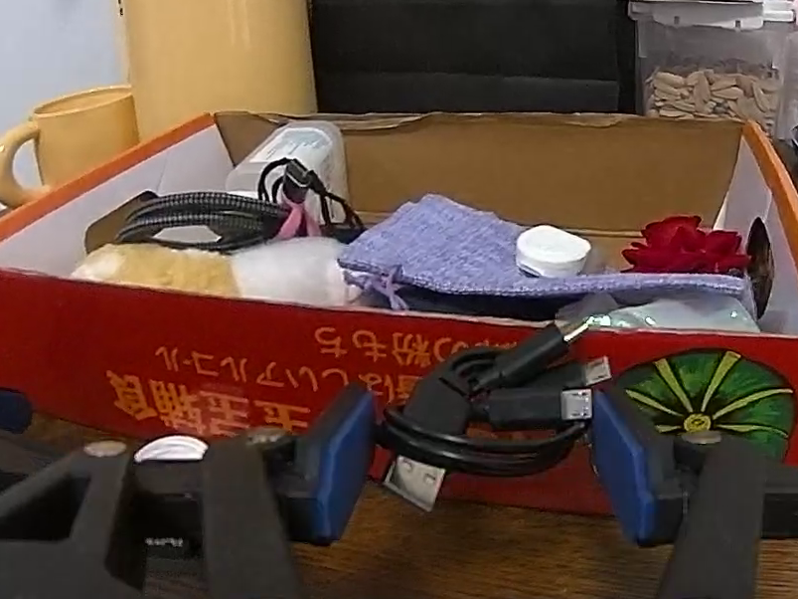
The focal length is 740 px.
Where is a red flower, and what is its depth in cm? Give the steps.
Location: (679, 245)
Edge pixels: (633, 244), (742, 245)
Size in pixels = sqrt((742 - 633)^2 + (245 - 244)^2) = 109 px
Real size ≈ 4.9 cm
Distance = focal length * real size / size in pixels = 740 * 4.9 / 109 = 33.3 cm
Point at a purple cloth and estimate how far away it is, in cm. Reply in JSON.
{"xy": [435, 245], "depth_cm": 28.3}
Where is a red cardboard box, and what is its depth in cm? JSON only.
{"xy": [132, 361], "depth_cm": 23.2}
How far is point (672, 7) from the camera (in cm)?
46.9
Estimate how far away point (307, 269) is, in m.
0.284
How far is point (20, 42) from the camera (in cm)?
85.6
